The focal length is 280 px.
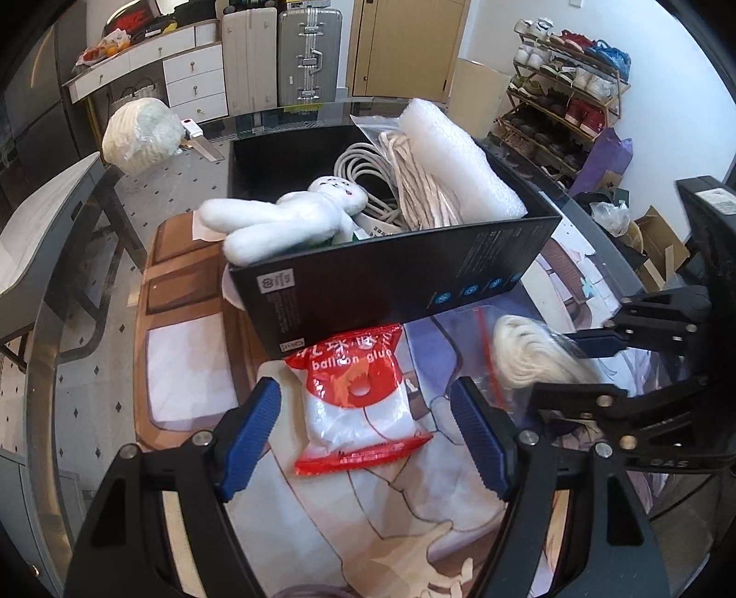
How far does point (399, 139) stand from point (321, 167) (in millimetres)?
67

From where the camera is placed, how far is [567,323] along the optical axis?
0.598ft

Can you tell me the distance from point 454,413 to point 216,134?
435 mm

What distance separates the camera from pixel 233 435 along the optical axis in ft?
0.234

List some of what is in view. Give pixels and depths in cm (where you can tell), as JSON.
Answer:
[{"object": "printed mat", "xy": [184, 368], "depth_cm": 13.3}, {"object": "black box", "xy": [396, 272], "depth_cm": 11.9}, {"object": "shoe rack", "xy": [566, 87]}, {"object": "grey cable", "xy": [364, 170]}, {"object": "white foam roll", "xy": [460, 157], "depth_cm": 12.6}, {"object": "white plush rabbit", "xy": [281, 216], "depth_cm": 9.8}]

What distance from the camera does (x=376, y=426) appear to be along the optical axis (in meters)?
0.112

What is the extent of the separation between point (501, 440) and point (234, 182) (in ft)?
0.502

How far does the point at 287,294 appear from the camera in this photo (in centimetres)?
10.4

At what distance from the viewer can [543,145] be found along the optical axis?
1144mm

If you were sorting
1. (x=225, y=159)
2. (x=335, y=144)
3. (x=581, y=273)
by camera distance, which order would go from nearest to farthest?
(x=335, y=144), (x=581, y=273), (x=225, y=159)

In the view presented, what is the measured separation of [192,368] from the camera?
5.29 inches

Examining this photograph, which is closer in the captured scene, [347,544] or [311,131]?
[347,544]

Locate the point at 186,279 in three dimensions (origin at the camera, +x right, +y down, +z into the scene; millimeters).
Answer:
(-124, -18, 167)

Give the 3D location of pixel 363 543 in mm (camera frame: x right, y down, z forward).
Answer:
(-1, 110, 97)

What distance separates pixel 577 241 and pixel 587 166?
3.959 feet

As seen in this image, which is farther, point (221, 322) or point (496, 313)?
point (496, 313)

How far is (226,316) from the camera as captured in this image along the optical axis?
0.510 feet

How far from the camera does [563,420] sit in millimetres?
138
